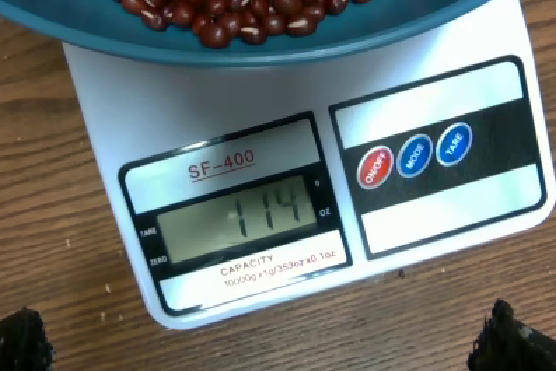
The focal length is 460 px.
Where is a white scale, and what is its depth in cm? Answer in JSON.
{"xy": [303, 177], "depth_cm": 15.6}
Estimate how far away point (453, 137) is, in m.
0.157
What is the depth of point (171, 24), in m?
0.125
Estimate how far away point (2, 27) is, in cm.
17.0
